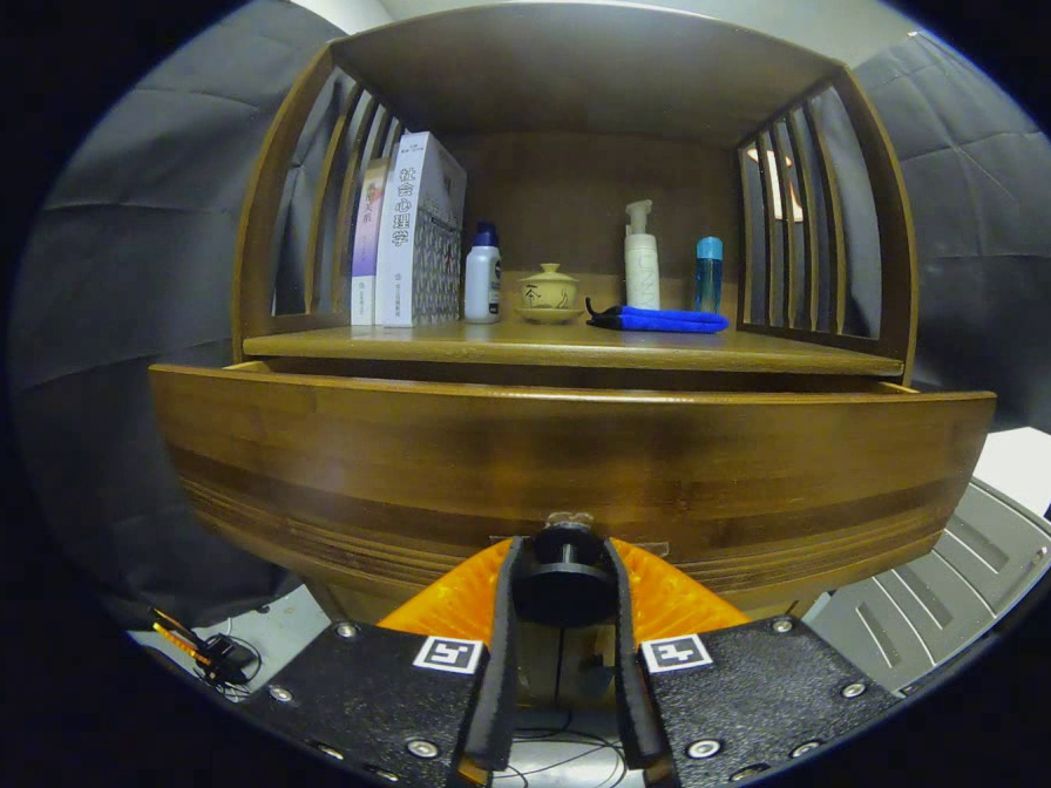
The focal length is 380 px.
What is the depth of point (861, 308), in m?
0.272
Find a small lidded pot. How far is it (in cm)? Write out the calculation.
Position in the image: (549, 293)
Edge pixels: (520, 294), (577, 294)
Size in pixels = 577 - 520 = 57 px
Physical size ~ 6.2 cm
Depth = focal length * physical size / size in pixels = 380 * 6.2 / 57 = 41.3 cm
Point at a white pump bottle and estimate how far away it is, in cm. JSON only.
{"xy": [641, 257], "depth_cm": 43.2}
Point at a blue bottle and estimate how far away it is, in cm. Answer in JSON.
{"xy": [709, 272], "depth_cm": 44.9}
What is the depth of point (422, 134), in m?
0.288
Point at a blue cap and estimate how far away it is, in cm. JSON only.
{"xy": [487, 235], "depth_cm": 38.1}
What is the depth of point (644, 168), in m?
0.471
